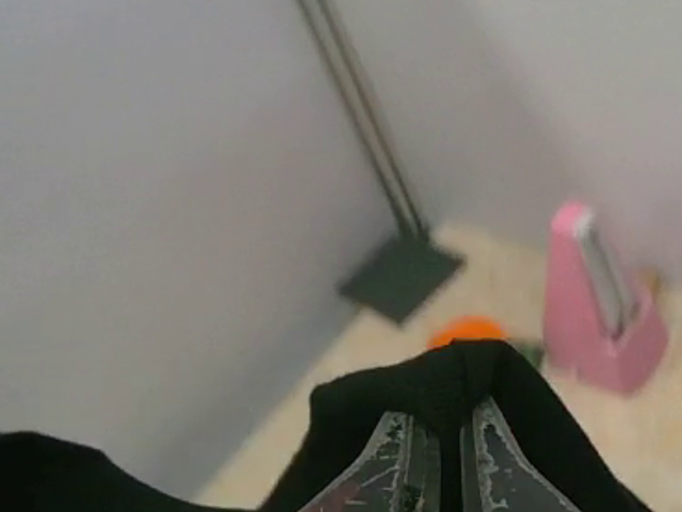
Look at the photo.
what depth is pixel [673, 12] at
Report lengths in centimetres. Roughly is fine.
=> approx. 64 centimetres
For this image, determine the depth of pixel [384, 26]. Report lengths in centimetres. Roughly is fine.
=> approx. 90 centimetres
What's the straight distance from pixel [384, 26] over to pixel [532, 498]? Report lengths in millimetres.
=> approx. 863 millimetres
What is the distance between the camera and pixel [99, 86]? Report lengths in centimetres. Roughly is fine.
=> approx. 81 centimetres
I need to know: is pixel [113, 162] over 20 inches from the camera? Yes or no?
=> yes
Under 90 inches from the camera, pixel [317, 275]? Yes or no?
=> yes
